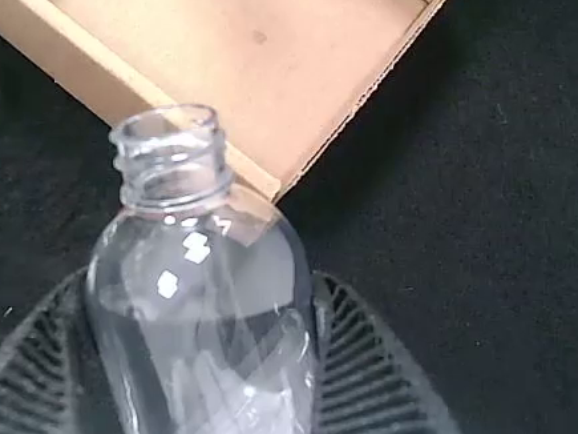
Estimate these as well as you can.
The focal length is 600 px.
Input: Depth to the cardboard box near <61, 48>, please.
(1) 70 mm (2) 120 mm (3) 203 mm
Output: 3
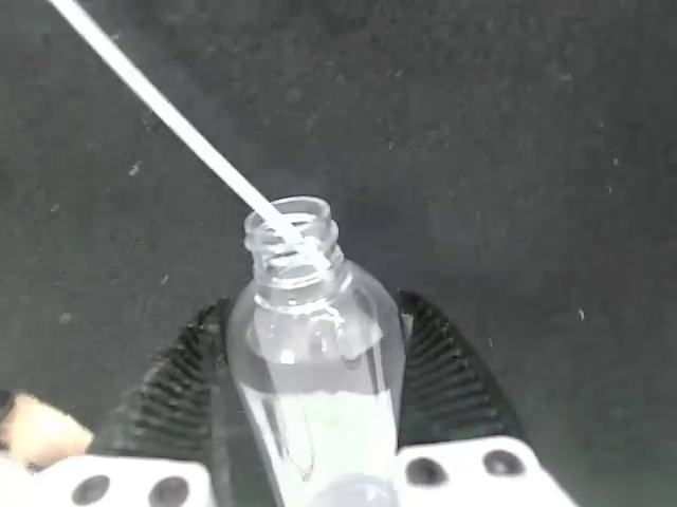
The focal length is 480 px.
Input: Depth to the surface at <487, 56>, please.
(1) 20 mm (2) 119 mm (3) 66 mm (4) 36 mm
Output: 2
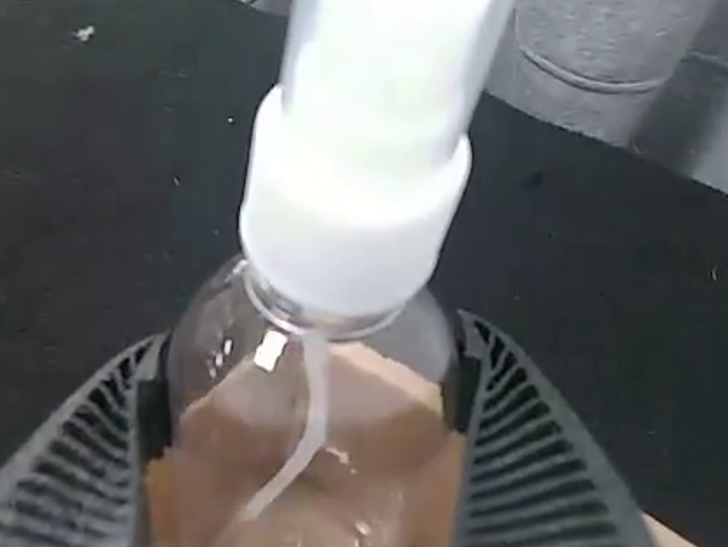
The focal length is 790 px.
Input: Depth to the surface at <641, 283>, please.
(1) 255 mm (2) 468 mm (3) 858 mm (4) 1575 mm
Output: 1
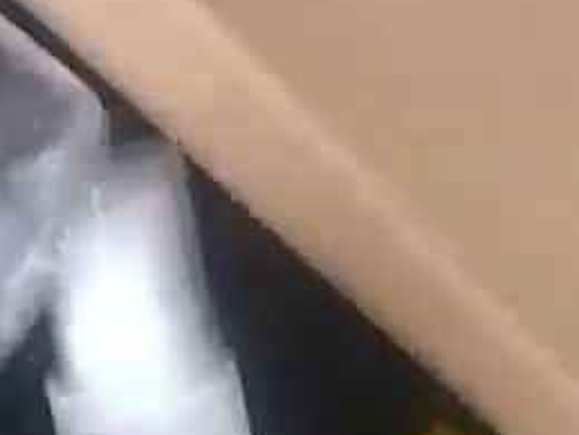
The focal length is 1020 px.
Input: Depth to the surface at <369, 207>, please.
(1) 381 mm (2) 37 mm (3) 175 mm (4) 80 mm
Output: 4
